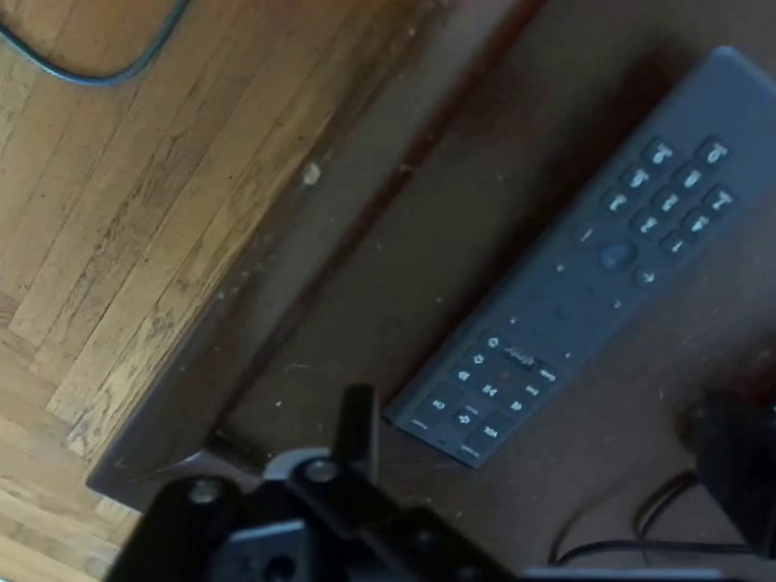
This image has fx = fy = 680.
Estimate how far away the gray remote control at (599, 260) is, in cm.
23.2
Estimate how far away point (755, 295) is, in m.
0.264
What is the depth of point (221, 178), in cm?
92.5
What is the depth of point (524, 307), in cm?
24.1
